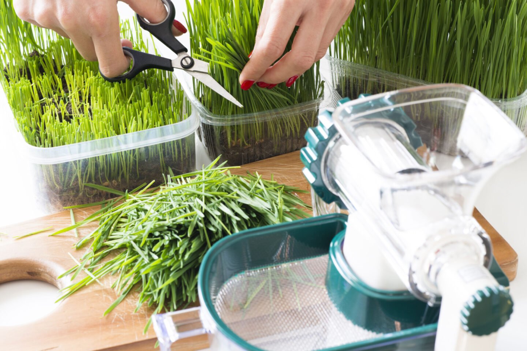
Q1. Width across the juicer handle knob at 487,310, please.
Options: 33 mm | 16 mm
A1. 33 mm

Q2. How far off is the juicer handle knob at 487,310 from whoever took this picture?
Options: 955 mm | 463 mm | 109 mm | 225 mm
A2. 463 mm

